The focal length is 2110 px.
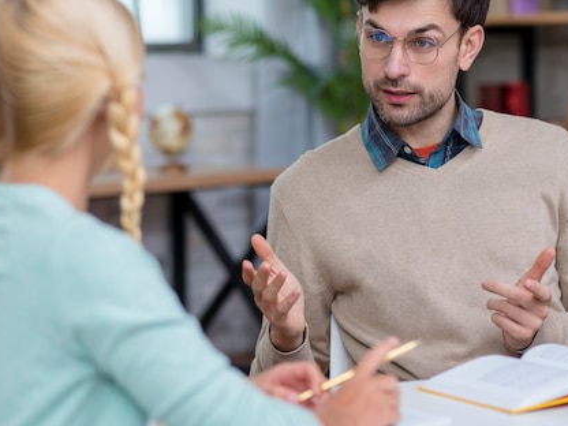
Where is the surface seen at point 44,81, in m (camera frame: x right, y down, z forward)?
(-0.22, -0.12, 1.96)

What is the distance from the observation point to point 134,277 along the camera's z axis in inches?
75.9

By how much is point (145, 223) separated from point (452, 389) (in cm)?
476

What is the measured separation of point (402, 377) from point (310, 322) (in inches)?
8.5

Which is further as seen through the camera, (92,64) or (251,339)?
(251,339)

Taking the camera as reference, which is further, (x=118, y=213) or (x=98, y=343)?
(x=118, y=213)

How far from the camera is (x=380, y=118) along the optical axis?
3.47 meters

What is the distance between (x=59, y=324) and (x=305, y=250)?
60.3 inches

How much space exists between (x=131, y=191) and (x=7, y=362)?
230 mm

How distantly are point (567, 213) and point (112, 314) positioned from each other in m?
1.66

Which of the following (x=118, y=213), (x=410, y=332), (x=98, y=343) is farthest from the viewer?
(x=118, y=213)

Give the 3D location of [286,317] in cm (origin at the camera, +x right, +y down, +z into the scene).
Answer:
(0, 15, 301)

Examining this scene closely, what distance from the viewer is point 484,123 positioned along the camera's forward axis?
3562mm

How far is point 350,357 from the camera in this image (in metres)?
3.47

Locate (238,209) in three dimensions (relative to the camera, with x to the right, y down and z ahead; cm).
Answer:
(-17, -1, 794)

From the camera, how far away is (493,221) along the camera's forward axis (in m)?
3.40

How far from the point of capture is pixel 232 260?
24.3 feet

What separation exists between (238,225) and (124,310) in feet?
19.8

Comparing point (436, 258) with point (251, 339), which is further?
point (251, 339)

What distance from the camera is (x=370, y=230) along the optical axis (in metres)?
3.41

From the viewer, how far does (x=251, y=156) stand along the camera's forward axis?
25.9ft

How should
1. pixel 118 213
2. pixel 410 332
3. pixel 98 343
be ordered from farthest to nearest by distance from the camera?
pixel 118 213, pixel 410 332, pixel 98 343

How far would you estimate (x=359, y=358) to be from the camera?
344 centimetres
